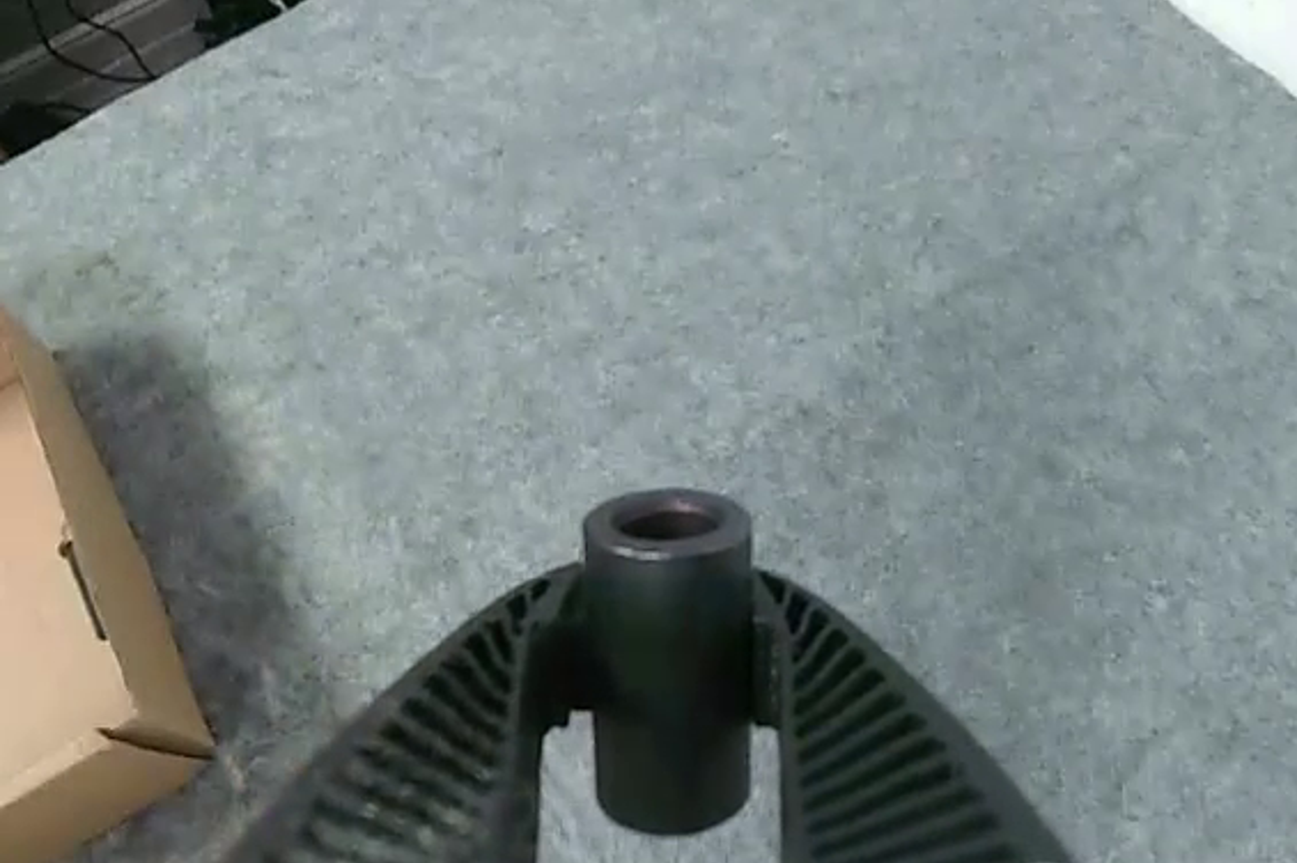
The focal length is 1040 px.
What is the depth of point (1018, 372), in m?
0.389
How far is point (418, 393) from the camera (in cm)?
39.1
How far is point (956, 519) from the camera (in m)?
0.369
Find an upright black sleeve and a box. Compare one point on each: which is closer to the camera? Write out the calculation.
Upright black sleeve: pixel (666, 570), depth ≈ 11.8 cm
Box: pixel (58, 641), depth ≈ 35.2 cm
Depths: 11.8 < 35.2
Closer to the camera: upright black sleeve
